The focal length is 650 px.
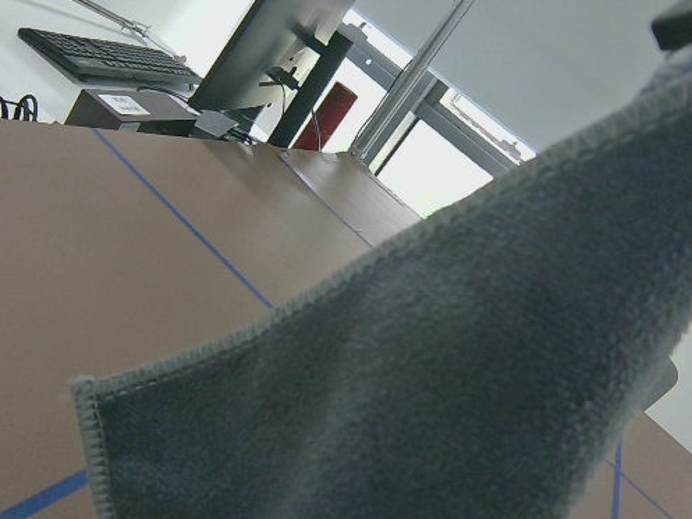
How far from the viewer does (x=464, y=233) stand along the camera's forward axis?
0.134 metres

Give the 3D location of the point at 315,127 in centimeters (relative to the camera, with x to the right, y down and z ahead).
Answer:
(-6.2, -26.7, 131.5)

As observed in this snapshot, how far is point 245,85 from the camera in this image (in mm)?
1111

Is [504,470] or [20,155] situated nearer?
[504,470]

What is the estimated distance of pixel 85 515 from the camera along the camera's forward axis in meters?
0.387

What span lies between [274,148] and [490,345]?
1099 mm

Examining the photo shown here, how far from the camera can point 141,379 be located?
15.8 cm

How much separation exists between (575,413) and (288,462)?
68 millimetres

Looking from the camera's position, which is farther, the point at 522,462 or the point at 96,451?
the point at 96,451

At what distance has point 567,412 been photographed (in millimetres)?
131

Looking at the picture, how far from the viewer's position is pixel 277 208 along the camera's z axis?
38.42 inches

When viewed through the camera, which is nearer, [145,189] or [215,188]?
[145,189]

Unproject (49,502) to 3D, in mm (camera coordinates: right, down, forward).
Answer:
(-174, 143, 380)

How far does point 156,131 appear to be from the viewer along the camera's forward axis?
1.072 m

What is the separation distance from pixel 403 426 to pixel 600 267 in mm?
53

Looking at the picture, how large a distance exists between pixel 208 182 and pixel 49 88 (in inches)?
15.05

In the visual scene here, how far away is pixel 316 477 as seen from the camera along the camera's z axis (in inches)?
5.95

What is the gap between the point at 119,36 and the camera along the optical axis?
1.504 metres

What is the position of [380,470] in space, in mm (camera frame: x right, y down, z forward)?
(8, 47, 144)

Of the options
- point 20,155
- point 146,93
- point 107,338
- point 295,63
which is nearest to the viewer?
point 107,338

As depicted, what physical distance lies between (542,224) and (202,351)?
0.086 m

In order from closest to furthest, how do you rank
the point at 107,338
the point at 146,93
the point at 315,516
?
the point at 315,516 < the point at 107,338 < the point at 146,93

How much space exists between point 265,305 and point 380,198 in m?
0.698
